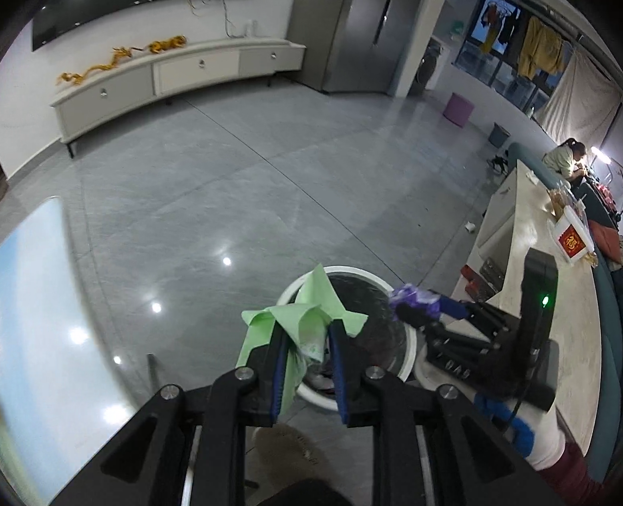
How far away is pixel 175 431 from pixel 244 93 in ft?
6.37

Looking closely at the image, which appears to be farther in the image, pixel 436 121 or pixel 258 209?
pixel 436 121

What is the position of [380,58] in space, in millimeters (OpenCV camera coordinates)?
(635, -1771, 1635)

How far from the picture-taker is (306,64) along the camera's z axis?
1.58 meters

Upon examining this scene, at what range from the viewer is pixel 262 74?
145.9 centimetres

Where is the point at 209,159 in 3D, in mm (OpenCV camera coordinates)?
(-448, -416, 956)

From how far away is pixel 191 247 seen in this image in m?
0.70

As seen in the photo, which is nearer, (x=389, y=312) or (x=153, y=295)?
(x=389, y=312)

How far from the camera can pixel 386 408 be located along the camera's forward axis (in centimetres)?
6.2

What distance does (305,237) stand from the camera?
31.75 inches

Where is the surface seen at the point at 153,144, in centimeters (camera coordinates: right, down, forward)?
(-80.2, -56.8, 97.4)

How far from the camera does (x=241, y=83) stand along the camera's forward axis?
62.97 inches

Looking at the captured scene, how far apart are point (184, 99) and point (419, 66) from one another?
8.479 feet

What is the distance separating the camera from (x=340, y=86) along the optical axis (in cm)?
168.5

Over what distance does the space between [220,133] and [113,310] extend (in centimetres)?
98.0

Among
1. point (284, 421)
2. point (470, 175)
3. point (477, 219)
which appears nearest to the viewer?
point (284, 421)

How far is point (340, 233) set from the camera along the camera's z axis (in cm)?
84.7

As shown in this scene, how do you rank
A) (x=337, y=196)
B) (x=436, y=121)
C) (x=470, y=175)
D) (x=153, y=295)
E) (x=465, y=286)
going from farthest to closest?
(x=436, y=121) > (x=470, y=175) > (x=337, y=196) > (x=465, y=286) > (x=153, y=295)

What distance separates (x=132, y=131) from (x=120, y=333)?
1.22 metres

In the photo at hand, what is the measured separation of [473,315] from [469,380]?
98 mm

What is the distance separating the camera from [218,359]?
534 millimetres

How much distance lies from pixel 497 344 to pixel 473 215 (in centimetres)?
128.7

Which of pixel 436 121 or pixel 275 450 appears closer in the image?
pixel 275 450
